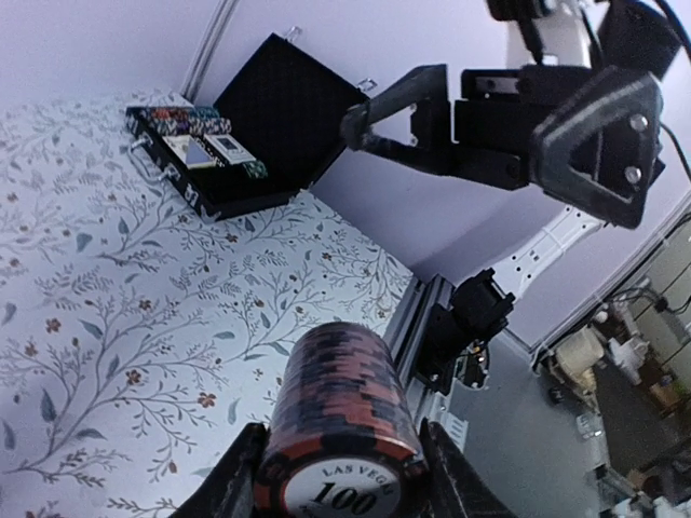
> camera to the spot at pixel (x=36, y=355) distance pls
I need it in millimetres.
243 mm
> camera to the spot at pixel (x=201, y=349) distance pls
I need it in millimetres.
356 mm
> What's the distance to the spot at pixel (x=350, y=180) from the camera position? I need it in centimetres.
73.2 cm
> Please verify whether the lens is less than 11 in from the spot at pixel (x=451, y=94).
No
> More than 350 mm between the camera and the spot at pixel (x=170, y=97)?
Yes
